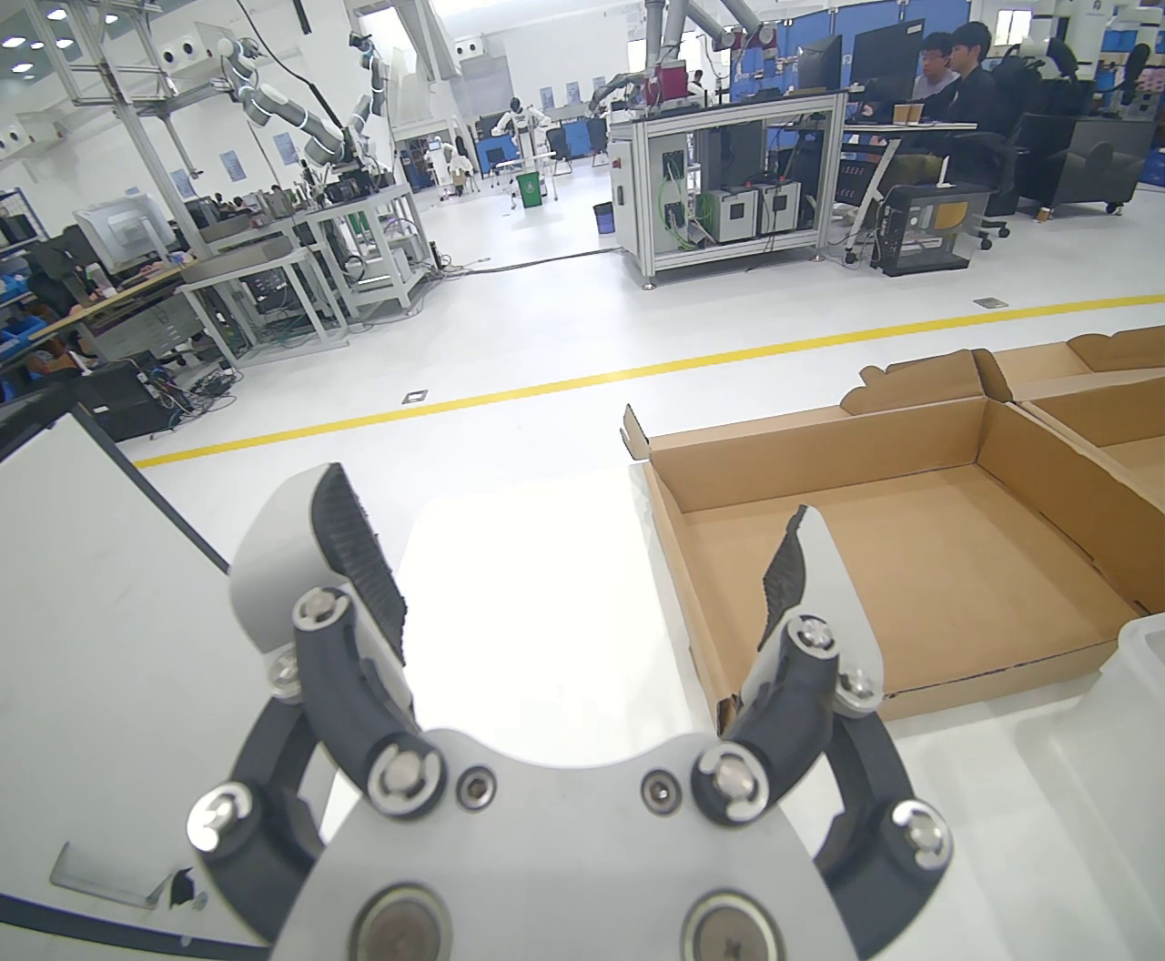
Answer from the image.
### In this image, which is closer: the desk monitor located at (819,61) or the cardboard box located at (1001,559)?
The cardboard box.

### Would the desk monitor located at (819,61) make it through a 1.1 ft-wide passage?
Yes.

